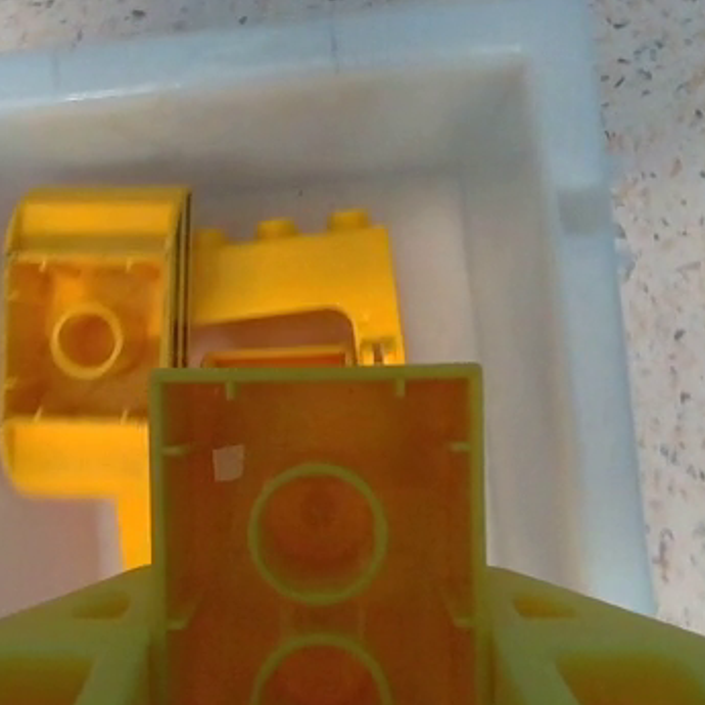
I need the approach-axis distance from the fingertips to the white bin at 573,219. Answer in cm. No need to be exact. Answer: 5 cm.
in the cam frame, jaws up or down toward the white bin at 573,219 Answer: Up.
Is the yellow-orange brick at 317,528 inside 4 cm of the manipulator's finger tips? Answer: Yes.
